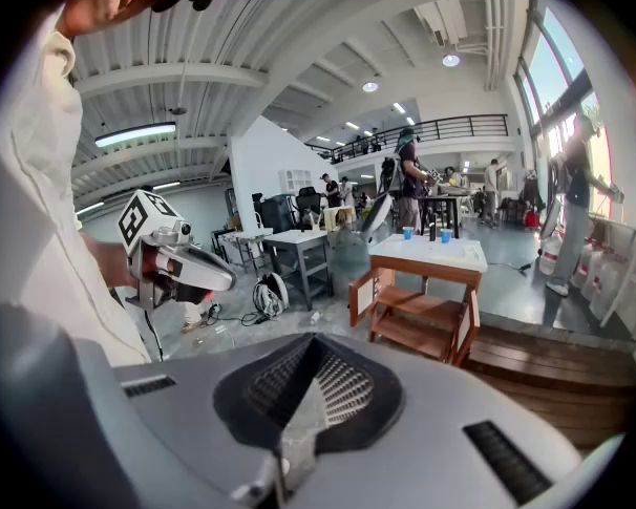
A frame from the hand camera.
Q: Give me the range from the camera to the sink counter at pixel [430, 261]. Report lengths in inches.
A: 26 inches
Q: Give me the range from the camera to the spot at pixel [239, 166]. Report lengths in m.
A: 2.64 metres
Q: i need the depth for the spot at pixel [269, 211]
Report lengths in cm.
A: 291 centimetres
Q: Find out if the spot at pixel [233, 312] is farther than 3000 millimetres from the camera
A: no
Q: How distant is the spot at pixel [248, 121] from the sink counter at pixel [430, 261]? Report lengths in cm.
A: 309 centimetres
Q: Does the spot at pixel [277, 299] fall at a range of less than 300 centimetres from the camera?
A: yes
